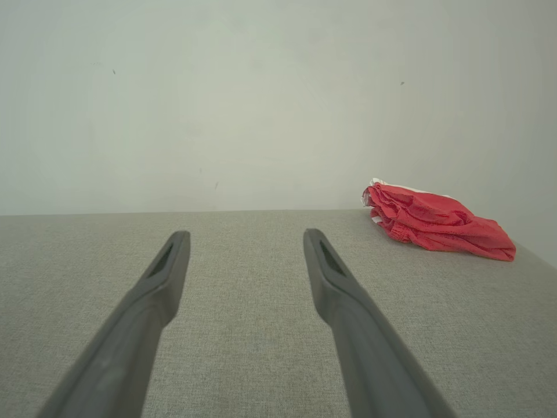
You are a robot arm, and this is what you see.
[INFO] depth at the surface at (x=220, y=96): 23.0 inches
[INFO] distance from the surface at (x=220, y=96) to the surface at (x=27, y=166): 19.5 inches
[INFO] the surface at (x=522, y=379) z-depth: 8.1 inches
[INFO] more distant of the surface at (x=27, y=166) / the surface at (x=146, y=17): the surface at (x=27, y=166)
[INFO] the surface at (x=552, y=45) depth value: 22.2 inches
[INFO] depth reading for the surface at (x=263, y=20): 21.5 inches
